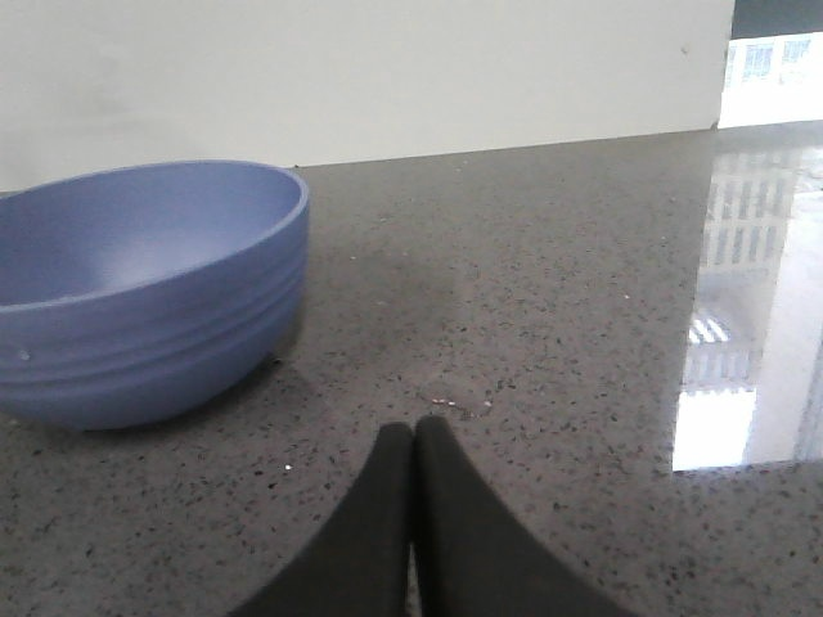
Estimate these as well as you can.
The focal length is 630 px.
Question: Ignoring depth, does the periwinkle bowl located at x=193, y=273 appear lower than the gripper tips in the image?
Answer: no

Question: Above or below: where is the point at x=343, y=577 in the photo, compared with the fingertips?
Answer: below

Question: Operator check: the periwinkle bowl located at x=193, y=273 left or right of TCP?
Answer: left

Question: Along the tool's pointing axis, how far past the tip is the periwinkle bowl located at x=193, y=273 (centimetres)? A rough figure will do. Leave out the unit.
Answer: 8

